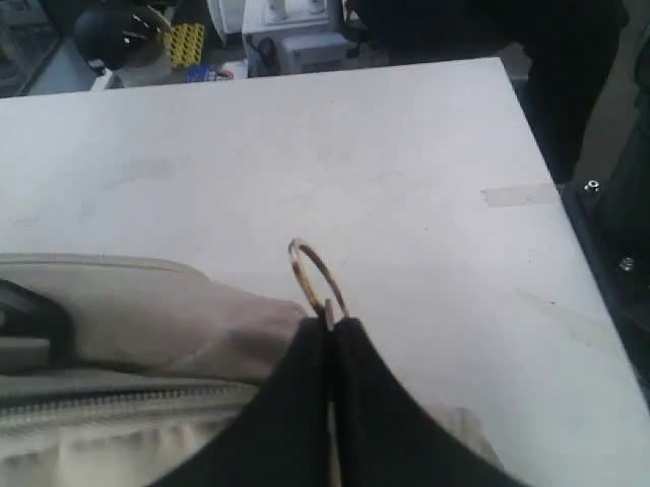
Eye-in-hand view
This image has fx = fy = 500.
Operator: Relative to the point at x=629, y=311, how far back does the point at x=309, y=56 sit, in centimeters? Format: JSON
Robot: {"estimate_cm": 170.8}
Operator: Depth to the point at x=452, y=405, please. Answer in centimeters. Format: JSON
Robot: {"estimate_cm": 29.1}
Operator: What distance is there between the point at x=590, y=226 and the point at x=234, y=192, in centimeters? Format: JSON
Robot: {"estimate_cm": 28.3}
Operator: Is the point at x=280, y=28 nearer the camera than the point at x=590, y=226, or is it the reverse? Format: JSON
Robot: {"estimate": "point at x=590, y=226"}
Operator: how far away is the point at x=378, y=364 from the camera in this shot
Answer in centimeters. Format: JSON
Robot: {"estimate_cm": 9.3}
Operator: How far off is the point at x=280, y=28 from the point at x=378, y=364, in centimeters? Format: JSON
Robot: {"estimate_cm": 200.8}
